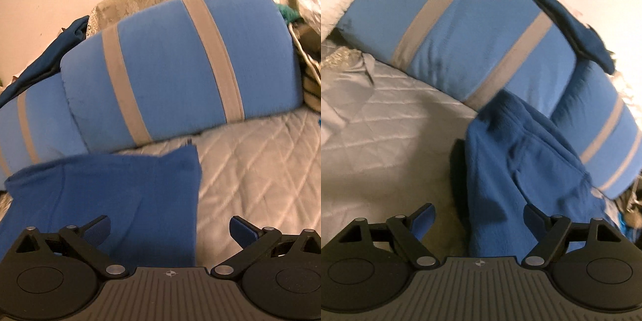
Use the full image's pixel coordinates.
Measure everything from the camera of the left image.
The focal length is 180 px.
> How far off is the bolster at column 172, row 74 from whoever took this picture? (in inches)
About 13.3 inches
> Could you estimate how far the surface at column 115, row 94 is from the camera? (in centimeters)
About 37.7 centimeters
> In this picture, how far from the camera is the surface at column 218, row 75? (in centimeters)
About 32.0 centimeters
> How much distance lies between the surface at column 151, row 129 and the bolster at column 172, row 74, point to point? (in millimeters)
About 129 millimeters
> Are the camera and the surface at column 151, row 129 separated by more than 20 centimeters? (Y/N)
Y
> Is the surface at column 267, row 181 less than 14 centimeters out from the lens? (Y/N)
N
